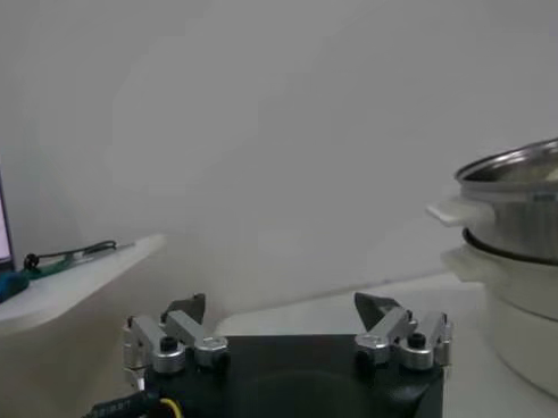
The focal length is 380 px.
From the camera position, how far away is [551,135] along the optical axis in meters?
0.676

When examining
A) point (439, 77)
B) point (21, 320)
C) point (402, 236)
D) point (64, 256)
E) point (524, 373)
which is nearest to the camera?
point (21, 320)

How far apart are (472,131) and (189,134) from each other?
52.7 centimetres

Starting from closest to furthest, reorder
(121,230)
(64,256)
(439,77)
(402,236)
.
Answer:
(64,256), (439,77), (402,236), (121,230)

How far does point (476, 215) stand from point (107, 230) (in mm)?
709

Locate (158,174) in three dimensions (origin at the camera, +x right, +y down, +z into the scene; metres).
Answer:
(-0.250, -0.071, 0.764)

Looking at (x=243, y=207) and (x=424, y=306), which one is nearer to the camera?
(x=424, y=306)

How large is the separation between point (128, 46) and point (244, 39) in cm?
23.5

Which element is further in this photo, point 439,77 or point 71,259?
point 439,77

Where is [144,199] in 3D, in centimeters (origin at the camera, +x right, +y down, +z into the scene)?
(-28.3, -2.0, 77.6)

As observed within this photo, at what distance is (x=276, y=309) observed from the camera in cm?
74.9

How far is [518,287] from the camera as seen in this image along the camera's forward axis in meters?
0.361

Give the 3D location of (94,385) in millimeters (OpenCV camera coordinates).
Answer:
(-445, 426, 867)

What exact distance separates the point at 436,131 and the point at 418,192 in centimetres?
11.4

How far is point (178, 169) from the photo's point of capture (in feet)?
2.485

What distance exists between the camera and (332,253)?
0.752 meters

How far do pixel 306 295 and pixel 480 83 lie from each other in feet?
1.654

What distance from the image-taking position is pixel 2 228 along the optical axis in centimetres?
64.8

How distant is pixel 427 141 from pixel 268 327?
44.5 centimetres

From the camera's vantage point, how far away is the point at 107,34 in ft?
2.396

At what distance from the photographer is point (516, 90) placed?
670 mm

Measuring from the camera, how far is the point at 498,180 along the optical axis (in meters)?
0.485

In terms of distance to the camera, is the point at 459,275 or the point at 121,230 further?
the point at 121,230
